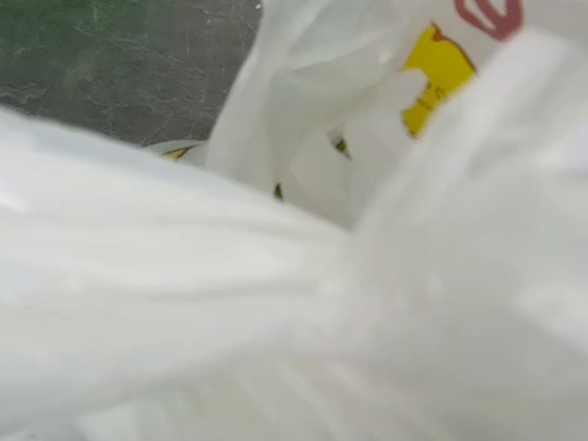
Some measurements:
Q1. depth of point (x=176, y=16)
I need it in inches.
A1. 10.1

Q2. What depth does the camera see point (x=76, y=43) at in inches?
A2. 9.5

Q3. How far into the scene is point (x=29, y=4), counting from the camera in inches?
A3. 9.4

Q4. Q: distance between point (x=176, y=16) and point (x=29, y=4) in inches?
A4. 3.0

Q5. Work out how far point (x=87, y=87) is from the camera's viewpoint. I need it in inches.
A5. 9.4

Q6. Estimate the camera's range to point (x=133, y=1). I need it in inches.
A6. 9.9

